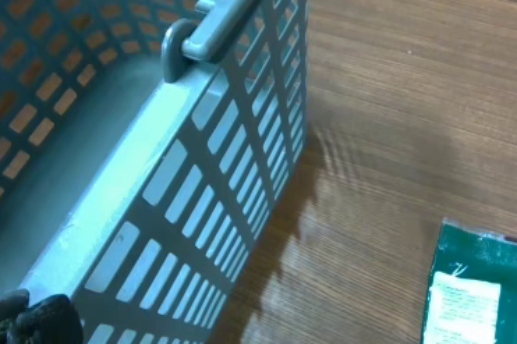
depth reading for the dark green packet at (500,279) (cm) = 36.6
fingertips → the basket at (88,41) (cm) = 42.9
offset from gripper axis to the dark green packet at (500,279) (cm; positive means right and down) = 14.9, 17.6
